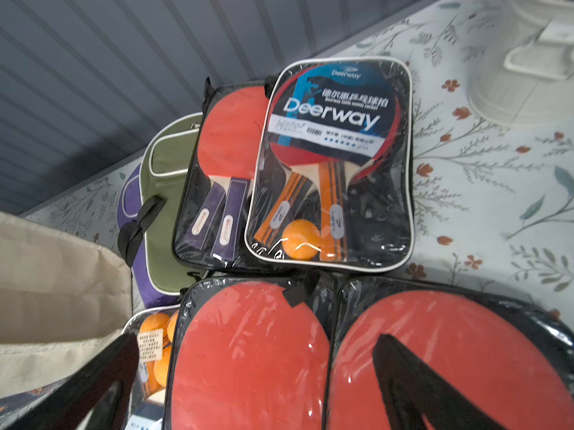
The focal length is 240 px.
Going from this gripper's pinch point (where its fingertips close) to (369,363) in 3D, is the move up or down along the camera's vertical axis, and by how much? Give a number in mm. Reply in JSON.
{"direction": "down", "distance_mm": 62}

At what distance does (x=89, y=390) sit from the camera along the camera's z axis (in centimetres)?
6.4

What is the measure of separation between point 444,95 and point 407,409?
1.104 ft

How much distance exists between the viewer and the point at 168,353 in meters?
0.27

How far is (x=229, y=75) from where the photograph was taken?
417 mm

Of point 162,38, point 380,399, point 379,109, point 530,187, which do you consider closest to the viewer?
point 380,399

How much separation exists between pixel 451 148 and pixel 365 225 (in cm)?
13.9

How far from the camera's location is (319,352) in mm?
230

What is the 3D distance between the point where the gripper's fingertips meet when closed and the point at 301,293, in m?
0.15

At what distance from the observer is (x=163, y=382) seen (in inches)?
10.36

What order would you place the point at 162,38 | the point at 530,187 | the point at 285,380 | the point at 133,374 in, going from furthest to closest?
the point at 162,38 > the point at 530,187 > the point at 285,380 > the point at 133,374

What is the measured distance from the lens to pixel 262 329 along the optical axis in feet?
0.77

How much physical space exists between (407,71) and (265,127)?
0.19 meters

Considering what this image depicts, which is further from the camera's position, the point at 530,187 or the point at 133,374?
the point at 530,187

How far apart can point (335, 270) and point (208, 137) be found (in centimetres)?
24.6

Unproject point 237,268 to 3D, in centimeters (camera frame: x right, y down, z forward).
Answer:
(-5.7, 5.6, 27.0)

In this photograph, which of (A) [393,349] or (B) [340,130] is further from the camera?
(B) [340,130]

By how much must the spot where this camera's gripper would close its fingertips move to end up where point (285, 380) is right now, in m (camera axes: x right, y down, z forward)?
(0.008, 0.088, 0.123)

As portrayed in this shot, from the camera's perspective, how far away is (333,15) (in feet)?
1.20

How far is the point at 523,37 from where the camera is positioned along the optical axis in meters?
0.21

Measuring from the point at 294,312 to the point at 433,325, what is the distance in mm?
114

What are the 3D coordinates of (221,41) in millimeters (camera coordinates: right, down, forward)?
(-104, -256, 367)

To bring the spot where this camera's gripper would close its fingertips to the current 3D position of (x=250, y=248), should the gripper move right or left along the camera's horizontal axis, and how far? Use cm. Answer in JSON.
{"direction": "left", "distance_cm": 3.0}

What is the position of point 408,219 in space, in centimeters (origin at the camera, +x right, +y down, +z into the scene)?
(11.1, 0.4, 24.0)

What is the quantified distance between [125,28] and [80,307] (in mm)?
380

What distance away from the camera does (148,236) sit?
32.9 centimetres

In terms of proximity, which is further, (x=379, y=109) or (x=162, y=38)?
(x=162, y=38)
